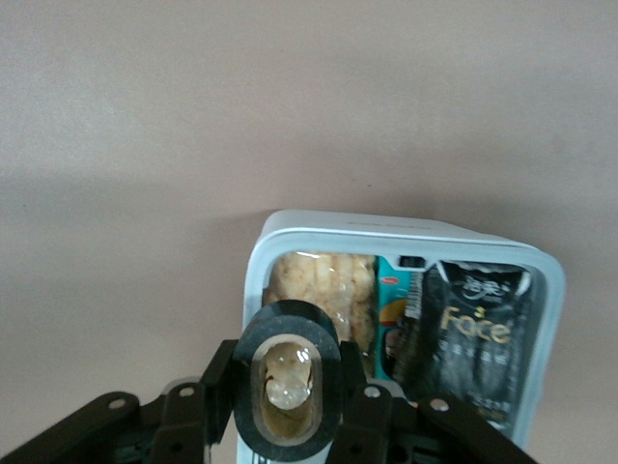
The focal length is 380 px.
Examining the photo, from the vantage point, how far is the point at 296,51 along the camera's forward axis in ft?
0.845

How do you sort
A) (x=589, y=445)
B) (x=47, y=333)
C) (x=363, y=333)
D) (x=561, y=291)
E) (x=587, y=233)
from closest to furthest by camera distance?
(x=561, y=291) < (x=363, y=333) < (x=47, y=333) < (x=587, y=233) < (x=589, y=445)

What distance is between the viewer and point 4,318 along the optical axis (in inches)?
10.83

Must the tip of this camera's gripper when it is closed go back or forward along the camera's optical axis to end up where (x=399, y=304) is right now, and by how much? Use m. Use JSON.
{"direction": "forward", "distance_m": 0.036}

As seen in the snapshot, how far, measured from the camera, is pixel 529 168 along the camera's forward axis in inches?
11.28

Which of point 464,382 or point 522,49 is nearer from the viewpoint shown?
point 464,382

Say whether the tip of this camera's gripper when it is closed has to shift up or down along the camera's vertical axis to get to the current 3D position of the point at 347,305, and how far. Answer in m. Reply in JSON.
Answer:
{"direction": "up", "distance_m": 0.022}

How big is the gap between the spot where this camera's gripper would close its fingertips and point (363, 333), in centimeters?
6.5

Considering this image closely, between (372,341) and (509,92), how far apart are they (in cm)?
21.0

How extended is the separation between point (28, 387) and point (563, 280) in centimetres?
36.5

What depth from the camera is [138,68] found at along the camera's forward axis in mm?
251

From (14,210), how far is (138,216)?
0.280ft

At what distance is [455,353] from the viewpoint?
16.7cm

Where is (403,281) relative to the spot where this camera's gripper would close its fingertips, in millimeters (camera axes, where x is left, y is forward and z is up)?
(-59, 37, 38)

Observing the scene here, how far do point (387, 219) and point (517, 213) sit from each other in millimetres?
123

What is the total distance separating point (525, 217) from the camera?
0.293m

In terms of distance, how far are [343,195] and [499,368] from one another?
156 millimetres

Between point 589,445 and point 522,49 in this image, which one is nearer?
point 522,49

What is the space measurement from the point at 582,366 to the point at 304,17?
362 millimetres

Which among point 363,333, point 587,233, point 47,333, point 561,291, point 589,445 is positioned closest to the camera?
point 561,291

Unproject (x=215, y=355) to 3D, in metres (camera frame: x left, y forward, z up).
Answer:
(0.038, 0.146, -0.046)

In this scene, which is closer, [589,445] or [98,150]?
[98,150]

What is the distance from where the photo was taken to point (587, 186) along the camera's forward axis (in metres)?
0.293

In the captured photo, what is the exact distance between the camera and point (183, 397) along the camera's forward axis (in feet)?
0.372

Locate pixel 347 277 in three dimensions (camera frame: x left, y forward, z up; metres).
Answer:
(-0.020, 0.211, -0.023)

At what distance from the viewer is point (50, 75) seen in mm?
248

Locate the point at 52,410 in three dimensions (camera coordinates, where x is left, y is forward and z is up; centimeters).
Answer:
(20.4, 29.2, -13.7)
